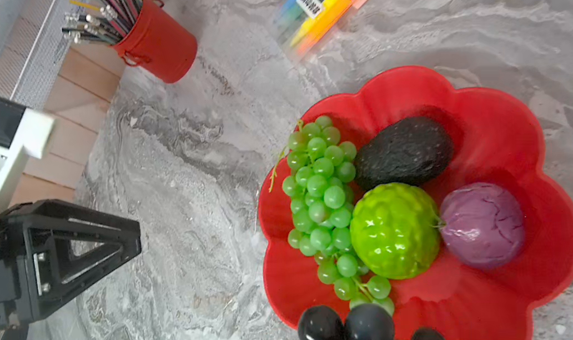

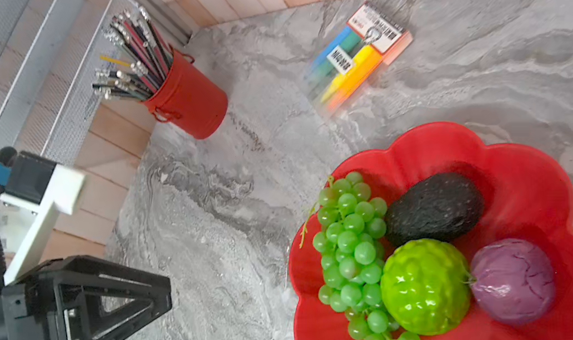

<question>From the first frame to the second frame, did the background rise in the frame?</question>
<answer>no</answer>
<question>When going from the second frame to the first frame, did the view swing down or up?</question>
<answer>down</answer>
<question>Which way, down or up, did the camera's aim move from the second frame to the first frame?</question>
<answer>down</answer>
